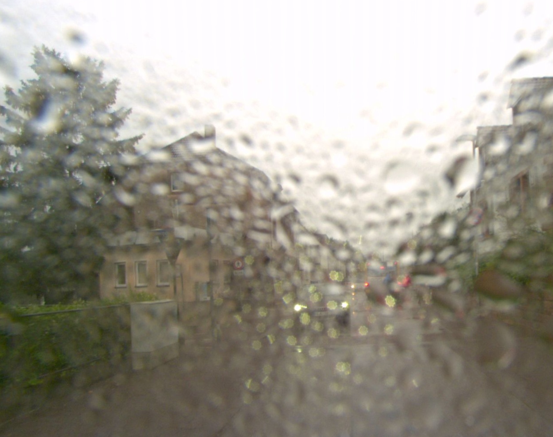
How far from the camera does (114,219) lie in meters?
26.2

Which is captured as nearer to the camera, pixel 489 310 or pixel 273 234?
pixel 489 310

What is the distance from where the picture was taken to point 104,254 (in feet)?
80.5

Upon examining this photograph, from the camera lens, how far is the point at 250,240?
27.2 metres

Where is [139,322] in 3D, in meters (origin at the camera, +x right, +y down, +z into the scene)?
(-2.19, 1.75, 7.02)

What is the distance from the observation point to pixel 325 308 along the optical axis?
38.8 ft

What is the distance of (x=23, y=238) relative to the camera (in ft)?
81.4

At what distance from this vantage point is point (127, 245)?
24.0 m

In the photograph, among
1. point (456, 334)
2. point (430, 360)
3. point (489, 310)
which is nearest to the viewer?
point (430, 360)

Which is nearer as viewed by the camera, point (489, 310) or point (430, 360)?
point (430, 360)

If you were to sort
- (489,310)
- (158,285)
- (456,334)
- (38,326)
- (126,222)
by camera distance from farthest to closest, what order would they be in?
1. (126,222)
2. (158,285)
3. (489,310)
4. (456,334)
5. (38,326)

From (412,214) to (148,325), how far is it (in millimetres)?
38071

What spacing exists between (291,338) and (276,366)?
11.8 feet

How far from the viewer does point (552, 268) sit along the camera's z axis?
9.13 m

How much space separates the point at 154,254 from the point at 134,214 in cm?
710

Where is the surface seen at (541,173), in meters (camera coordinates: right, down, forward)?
(9.11, -1.58, 12.97)

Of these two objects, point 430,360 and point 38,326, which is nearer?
point 38,326

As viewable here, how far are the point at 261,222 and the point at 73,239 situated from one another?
10.5m

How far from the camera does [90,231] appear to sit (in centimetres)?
2458

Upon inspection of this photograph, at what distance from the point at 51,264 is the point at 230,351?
18.6 m

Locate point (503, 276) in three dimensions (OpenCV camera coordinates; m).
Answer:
(6.58, 1.62, 10.71)

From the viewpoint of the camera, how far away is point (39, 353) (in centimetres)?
542

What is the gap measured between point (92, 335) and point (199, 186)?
2231 centimetres
